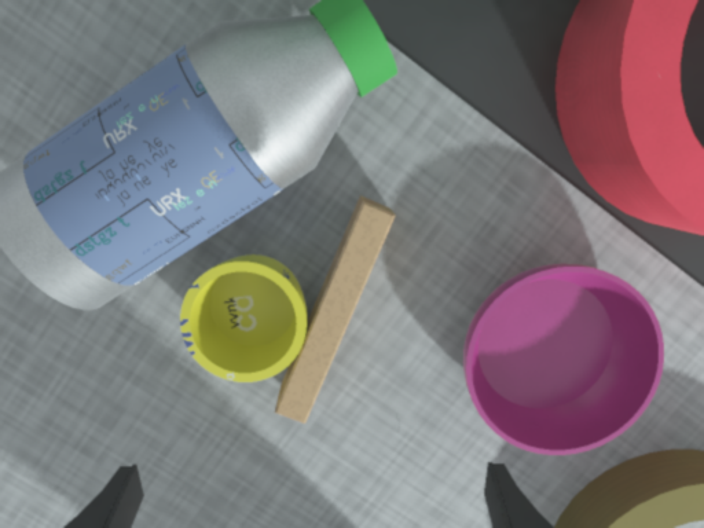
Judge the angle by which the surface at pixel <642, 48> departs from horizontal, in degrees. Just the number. 0
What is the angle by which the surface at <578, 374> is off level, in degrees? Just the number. 0
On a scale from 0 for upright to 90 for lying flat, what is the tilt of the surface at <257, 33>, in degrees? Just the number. 42
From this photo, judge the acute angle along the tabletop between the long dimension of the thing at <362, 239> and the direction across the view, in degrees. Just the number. 67
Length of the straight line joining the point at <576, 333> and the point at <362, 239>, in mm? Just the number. 94
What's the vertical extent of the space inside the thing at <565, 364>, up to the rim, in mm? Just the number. 19
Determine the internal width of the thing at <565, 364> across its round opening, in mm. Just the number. 66
